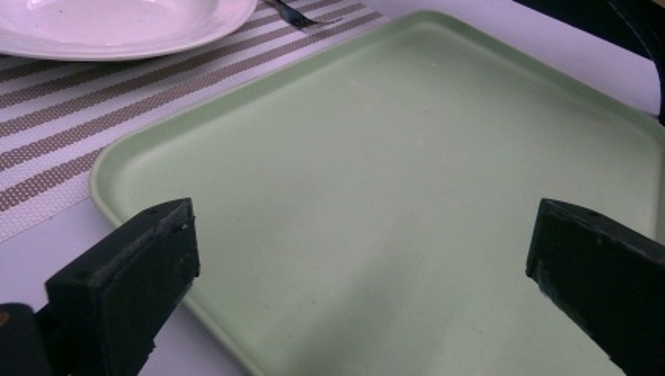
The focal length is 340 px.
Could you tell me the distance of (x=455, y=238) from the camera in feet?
0.63

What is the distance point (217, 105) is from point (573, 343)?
0.23m

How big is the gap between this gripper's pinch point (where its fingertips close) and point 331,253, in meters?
0.06

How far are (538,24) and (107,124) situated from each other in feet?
1.69

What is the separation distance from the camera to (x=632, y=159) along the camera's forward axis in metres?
0.28

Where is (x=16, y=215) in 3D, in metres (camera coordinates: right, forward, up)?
(-0.141, 0.151, -0.012)

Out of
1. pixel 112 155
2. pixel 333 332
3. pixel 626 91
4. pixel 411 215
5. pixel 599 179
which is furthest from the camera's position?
pixel 626 91

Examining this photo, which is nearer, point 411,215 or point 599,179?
point 411,215

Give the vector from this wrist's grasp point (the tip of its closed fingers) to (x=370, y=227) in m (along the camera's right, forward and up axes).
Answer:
(0.011, 0.070, -0.014)

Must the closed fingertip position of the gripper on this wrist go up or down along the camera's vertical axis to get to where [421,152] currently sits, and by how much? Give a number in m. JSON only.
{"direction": "up", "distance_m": 0.032}

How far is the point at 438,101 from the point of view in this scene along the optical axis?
0.912 ft

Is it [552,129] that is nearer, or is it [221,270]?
[221,270]

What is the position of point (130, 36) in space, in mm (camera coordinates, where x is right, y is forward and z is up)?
(-143, 240, 108)

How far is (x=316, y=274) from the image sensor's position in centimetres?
16.1

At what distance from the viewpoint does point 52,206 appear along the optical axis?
0.514 ft

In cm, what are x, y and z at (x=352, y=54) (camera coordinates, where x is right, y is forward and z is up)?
(1.7, 29.2, 11.6)

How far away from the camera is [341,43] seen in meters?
0.28

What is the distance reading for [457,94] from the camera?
29.0 centimetres

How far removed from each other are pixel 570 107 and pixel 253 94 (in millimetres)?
290

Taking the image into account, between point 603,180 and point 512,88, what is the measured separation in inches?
4.49

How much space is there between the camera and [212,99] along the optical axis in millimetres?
205

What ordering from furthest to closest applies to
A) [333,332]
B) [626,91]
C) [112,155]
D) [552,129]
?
[626,91] → [552,129] → [112,155] → [333,332]

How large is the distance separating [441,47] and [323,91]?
0.16 m

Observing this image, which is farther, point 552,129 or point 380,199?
point 552,129

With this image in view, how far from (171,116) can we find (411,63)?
0.700 ft

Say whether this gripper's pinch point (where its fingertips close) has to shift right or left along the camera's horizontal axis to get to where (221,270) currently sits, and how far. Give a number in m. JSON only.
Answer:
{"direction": "left", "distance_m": 0.059}

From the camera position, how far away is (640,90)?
1.256 feet
